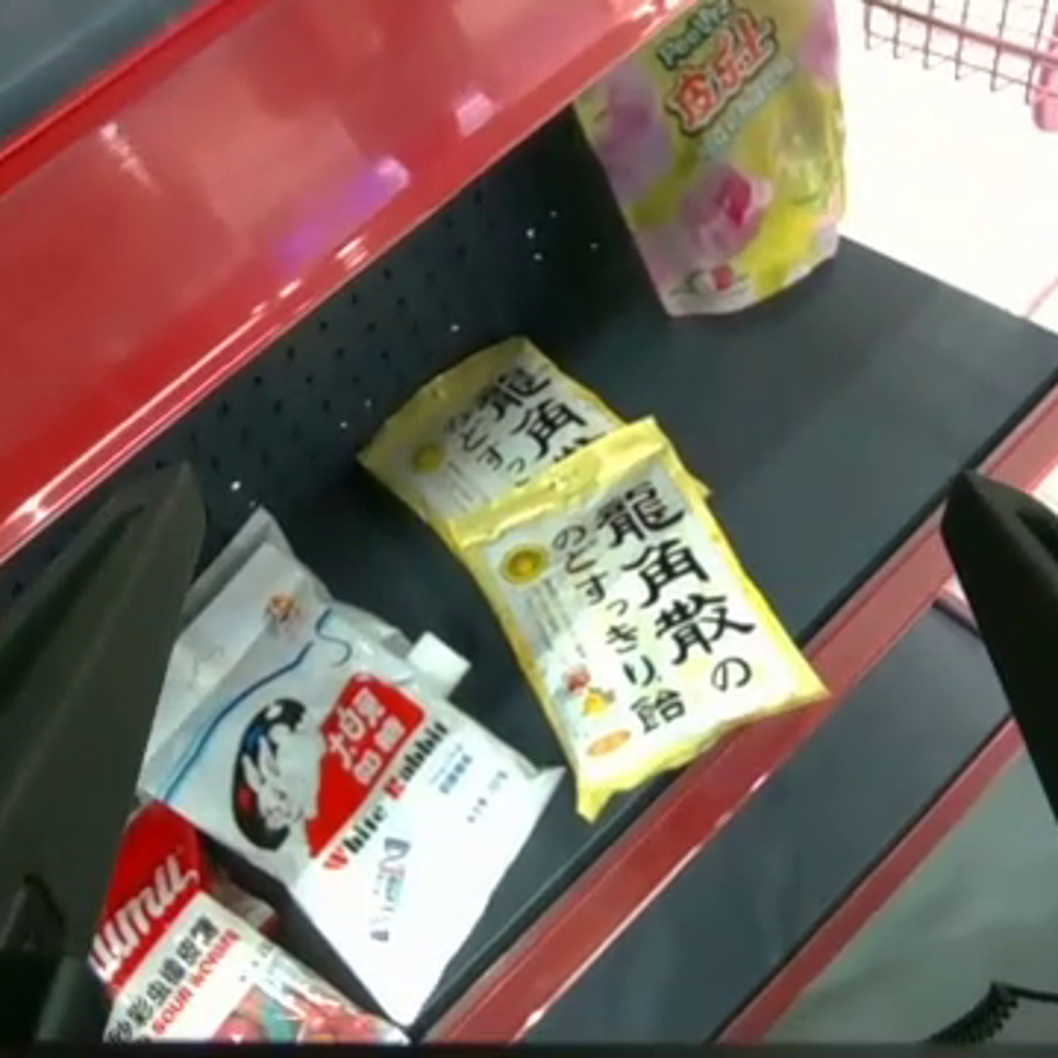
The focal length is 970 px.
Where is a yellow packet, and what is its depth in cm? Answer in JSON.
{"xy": [662, 659], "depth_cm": 48.6}
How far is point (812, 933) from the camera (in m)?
0.79
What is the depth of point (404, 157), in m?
0.15
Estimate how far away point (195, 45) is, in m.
0.13
